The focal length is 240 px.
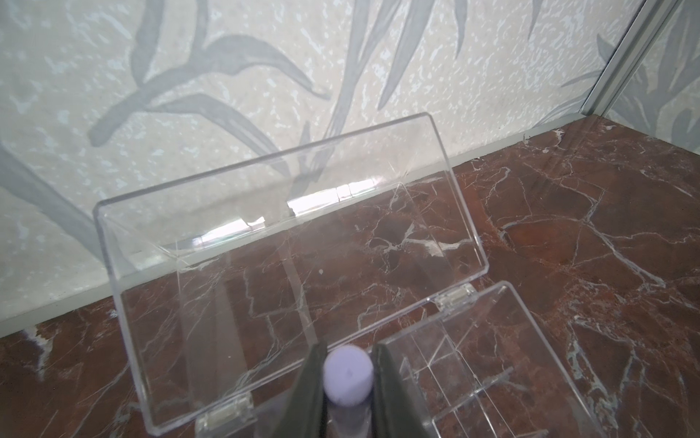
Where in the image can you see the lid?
[264, 235]

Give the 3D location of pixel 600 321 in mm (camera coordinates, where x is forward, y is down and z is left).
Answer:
(212, 84, -219)

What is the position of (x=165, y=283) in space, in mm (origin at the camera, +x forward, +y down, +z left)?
(256, 64, 192)

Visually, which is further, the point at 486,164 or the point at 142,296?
the point at 486,164

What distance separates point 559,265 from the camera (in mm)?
249

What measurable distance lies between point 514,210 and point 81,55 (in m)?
0.427

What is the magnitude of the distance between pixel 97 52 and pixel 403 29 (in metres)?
0.266

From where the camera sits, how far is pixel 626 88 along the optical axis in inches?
17.79

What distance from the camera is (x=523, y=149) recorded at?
1.255ft

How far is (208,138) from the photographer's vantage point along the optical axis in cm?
24.3

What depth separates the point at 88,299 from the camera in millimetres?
257

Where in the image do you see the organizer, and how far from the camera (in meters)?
(477,334), 0.210 meters

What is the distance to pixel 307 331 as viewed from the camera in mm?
217

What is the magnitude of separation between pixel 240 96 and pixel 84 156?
13.8 cm

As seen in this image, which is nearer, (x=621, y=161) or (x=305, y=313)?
(x=305, y=313)

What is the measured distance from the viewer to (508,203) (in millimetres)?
309

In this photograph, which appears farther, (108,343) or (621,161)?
(621,161)

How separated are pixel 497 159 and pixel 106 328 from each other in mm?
505

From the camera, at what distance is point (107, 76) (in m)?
0.187
